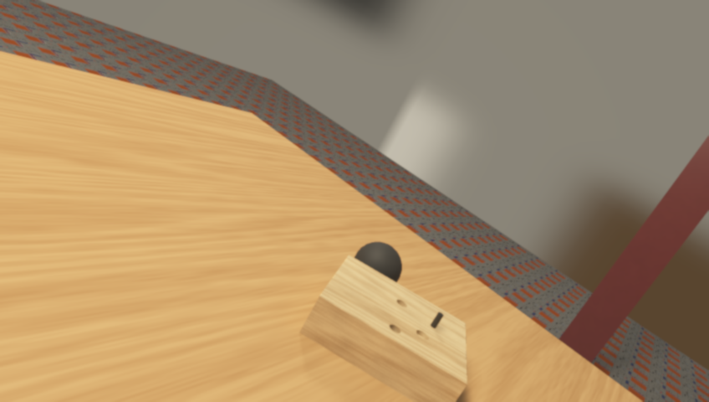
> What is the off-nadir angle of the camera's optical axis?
roughly 75°
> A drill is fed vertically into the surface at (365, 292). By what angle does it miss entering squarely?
roughly 0°
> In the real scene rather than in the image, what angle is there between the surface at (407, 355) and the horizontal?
roughly 89°
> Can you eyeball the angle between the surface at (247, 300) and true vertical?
roughly 90°
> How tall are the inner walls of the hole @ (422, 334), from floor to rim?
roughly 3 mm
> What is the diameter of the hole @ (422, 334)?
roughly 10 mm
